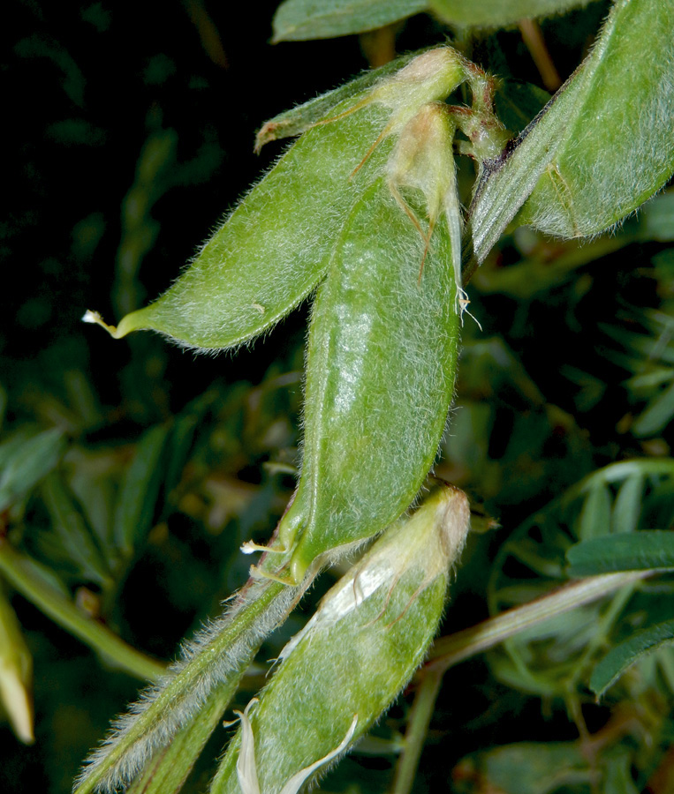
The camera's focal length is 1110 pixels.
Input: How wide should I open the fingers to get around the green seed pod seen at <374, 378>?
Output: 0.9cm.
